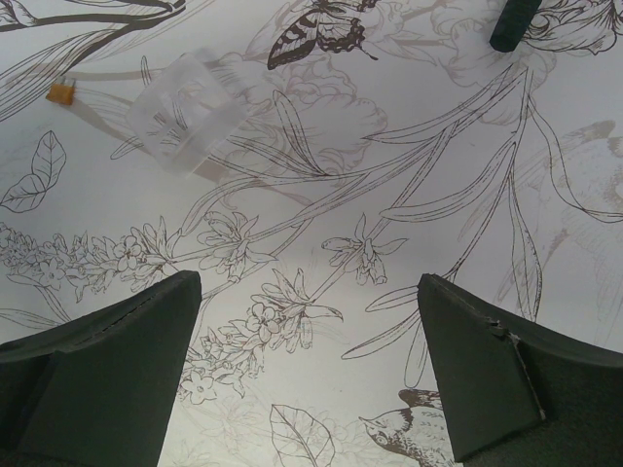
The gap from the gripper tips to the small orange fuse is around 0.241 meters.
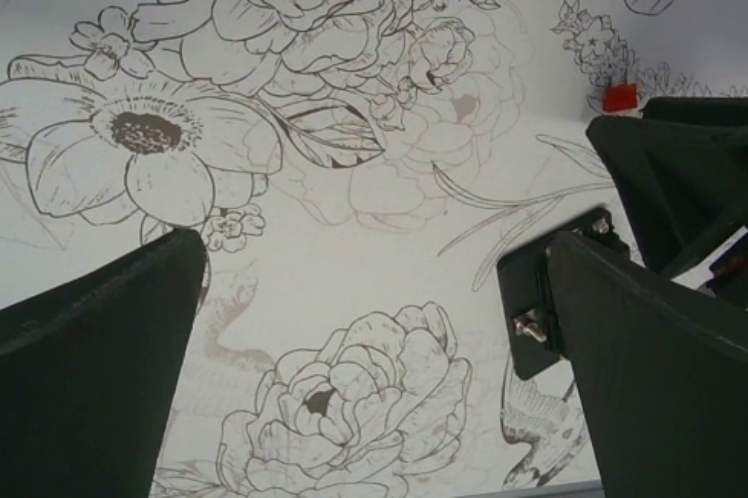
The gap from the gripper tips to the red fuse is around 0.197 meters.
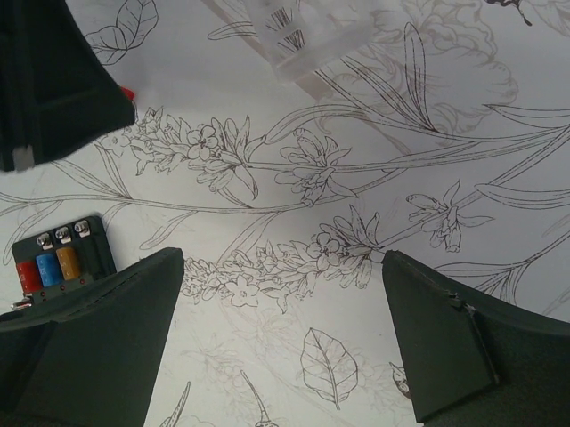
The gap from the gripper tips to the red fuse near column 28, row 273 is around 0.166 meters.
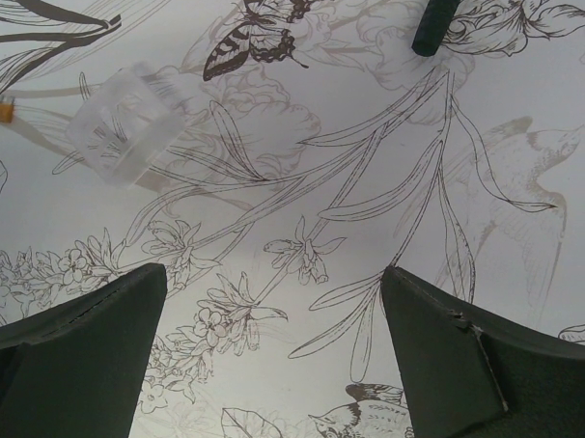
The gap from the gripper tips to the small orange fuse is around 0.249 meters.
